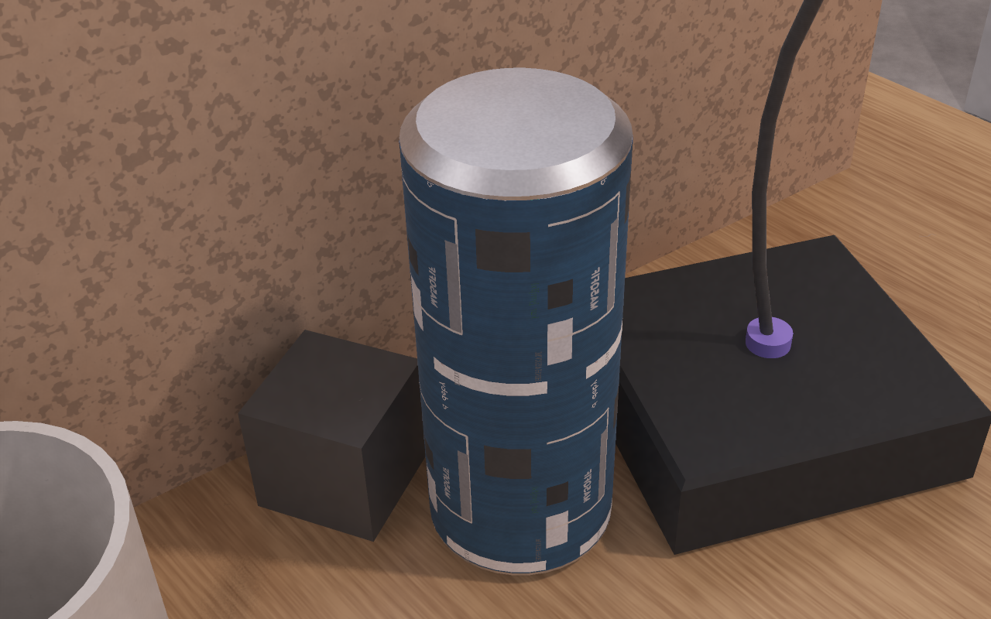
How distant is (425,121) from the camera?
0.274 metres

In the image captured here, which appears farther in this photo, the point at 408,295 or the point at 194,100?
the point at 408,295

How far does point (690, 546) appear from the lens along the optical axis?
0.344m

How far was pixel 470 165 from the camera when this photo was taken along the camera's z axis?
0.853 feet

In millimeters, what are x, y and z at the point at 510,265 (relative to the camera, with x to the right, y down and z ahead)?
(3, -10, 269)

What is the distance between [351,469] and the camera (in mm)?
336

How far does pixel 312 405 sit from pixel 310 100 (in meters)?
0.084

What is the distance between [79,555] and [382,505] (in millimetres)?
89

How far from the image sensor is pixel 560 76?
0.947ft

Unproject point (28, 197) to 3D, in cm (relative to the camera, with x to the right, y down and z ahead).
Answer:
(-11.2, -2.7, 29.3)

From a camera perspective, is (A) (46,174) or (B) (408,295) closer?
(A) (46,174)

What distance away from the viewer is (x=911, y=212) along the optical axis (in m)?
0.474

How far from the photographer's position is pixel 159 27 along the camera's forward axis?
290 mm

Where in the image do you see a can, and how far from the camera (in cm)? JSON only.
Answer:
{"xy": [518, 309], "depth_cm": 27.7}

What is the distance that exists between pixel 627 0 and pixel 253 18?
12.6 centimetres

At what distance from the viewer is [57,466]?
0.900 ft

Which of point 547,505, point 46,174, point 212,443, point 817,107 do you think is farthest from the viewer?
point 817,107

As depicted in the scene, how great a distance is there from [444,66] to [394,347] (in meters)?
0.096
